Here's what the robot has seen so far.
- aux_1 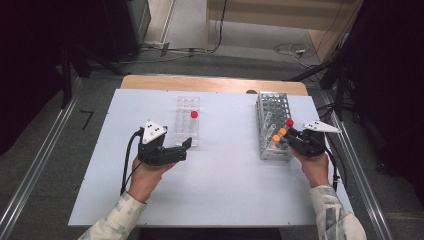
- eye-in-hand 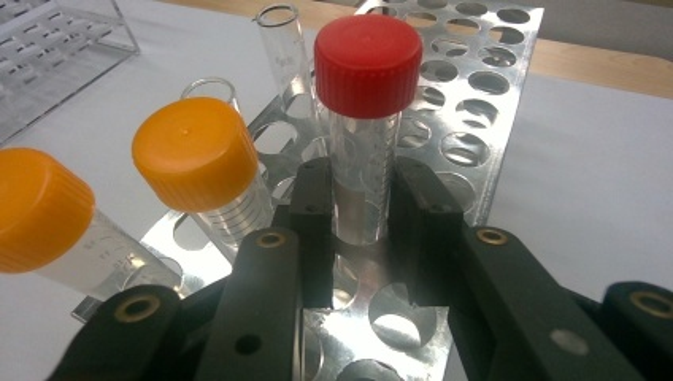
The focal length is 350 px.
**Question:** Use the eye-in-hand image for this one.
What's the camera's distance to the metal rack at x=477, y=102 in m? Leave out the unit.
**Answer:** 0.151

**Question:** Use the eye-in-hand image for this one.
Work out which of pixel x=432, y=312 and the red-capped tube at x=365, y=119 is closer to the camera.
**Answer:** red-capped tube at x=365, y=119

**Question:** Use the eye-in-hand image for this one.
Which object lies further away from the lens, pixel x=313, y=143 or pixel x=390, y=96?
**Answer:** pixel x=313, y=143

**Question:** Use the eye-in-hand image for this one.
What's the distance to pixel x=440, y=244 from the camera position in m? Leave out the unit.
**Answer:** 0.075

